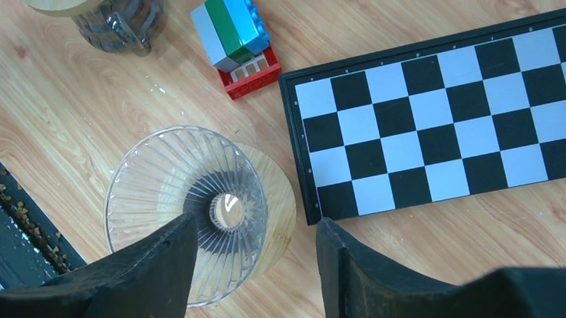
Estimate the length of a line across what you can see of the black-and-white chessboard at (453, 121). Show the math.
Real size ≈ 15.6 cm
Edges: (437, 39), (468, 194)
Apparent size = √((468 - 437)² + (194 - 39)²) = 158 px
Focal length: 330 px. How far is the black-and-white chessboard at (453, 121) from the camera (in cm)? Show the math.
Depth = focal length × real size / apparent size = 330 × 15.6 / 158 = 32.6 cm
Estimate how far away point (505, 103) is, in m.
0.314
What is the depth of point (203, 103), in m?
0.387
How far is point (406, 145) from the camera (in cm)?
32.3
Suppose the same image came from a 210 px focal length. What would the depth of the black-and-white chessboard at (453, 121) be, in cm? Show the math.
Depth = focal length × real size / apparent size = 210 × 15.6 / 158 = 20.7 cm
